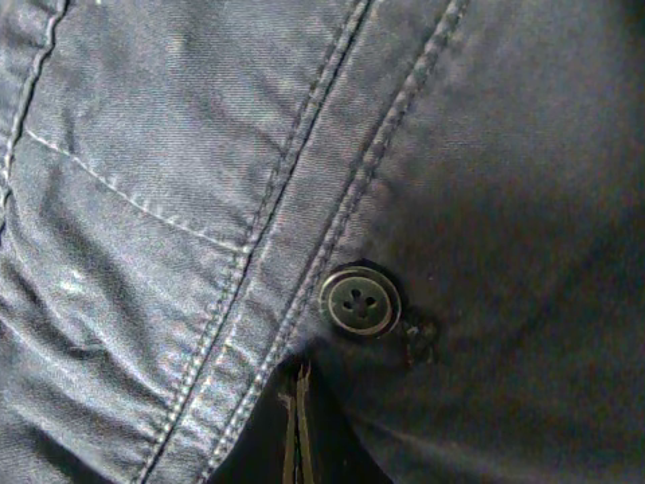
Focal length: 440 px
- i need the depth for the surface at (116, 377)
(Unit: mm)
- 114 millimetres
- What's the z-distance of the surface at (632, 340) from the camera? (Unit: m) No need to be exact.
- 0.08 metres
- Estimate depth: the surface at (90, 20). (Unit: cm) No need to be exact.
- 10 centimetres
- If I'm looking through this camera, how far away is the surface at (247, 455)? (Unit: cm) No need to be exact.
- 6 centimetres
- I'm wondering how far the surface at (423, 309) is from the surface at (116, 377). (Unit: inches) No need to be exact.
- 3 inches
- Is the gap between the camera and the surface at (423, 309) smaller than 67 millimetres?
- no
